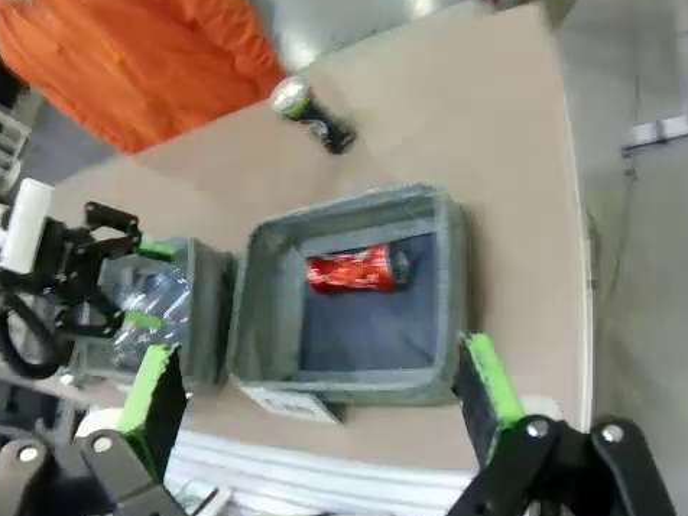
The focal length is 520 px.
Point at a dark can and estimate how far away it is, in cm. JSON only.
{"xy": [295, 103], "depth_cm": 68.5}
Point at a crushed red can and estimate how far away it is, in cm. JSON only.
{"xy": [377, 266], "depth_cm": 58.1}
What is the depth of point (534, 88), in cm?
60.2
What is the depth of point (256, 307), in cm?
67.0
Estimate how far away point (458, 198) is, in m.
0.611
